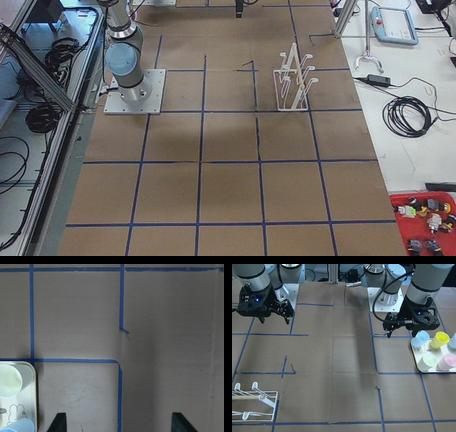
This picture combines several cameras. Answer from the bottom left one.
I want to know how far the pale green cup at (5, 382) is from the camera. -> 44.2cm
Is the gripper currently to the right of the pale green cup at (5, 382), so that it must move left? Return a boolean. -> True
